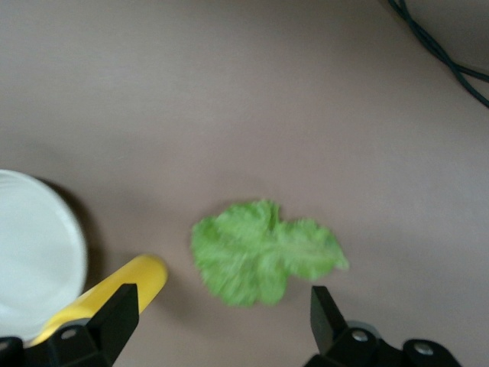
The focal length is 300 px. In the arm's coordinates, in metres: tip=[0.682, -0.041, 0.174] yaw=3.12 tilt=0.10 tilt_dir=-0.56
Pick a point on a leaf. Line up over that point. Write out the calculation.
Leaf: at (247, 251)
Spot straight below the gripper: (247, 231)
Offset right in the image ≈ -0.001 m
Offset up in the image ≈ -0.024 m
Image right, in the arm's axes = (cos(yaw), sin(yaw)) = (cos(3.12), sin(3.12)) = (-1.000, 0.022)
Image up, in the arm's axes = (-sin(yaw), cos(yaw)) = (-0.022, -1.000)
Move = offset right × image right + offset up × image up = -0.001 × (-1.000, 0.022) + (-0.024) × (-0.022, -1.000) = (0.002, 0.024) m
New position = tip + move = (0.682, -0.041) + (0.002, 0.024) = (0.684, -0.017) m
Length of the move = √(0.002² + 0.024²) = 0.024 m
Lined up before the move (within 0.02 m)? 0.024 ≥ 0.02, so no
